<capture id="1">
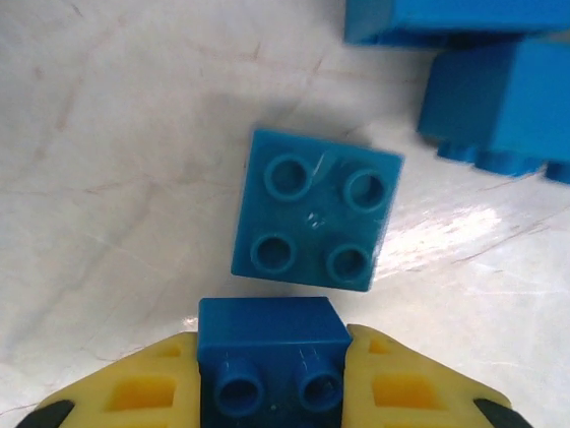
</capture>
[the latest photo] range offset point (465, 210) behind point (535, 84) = 40 millimeters.
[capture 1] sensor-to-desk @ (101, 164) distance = 95 millimeters.
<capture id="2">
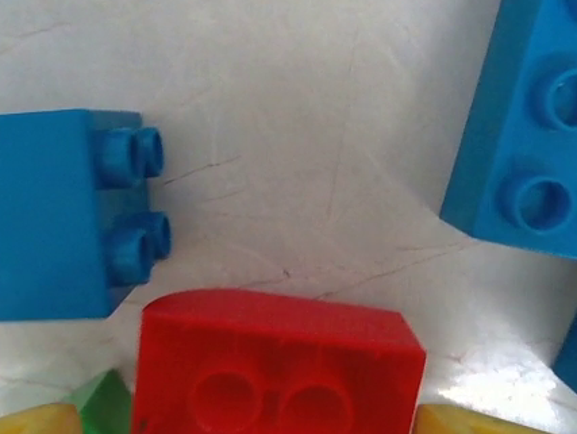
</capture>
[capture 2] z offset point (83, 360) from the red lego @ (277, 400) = 27 millimeters.
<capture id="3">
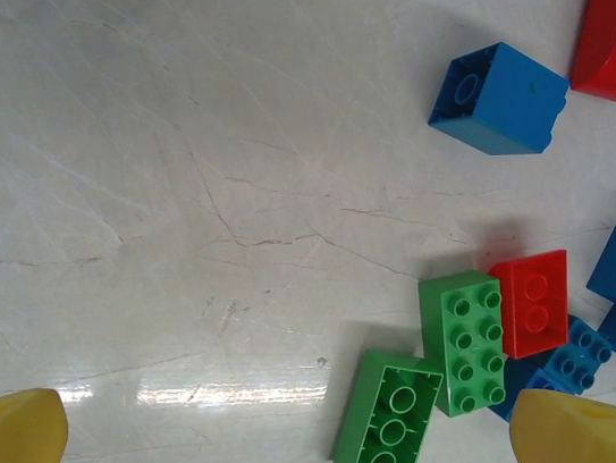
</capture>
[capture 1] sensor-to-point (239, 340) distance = 76 millimeters.
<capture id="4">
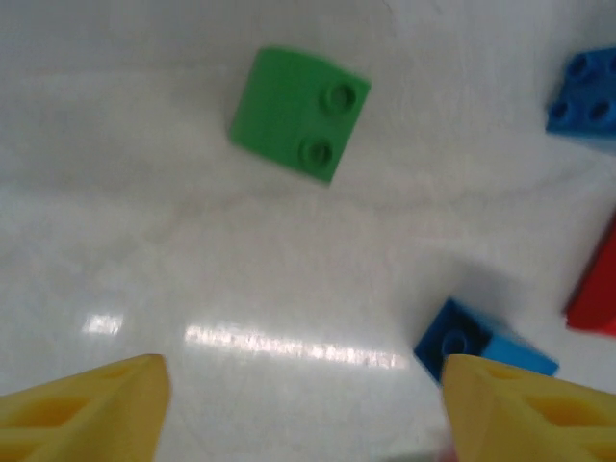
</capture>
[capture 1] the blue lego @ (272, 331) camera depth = 80 millimeters.
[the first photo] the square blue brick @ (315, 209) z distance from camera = 83 millimeters.
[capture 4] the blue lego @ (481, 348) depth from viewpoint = 144 millimeters.
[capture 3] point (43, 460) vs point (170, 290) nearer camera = Point (43, 460).
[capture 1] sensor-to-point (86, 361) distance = 109 millimeters.
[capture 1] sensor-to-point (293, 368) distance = 77 millimeters.
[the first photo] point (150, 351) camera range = 80 millimeters.
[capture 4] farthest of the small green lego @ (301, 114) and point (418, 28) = Point (418, 28).
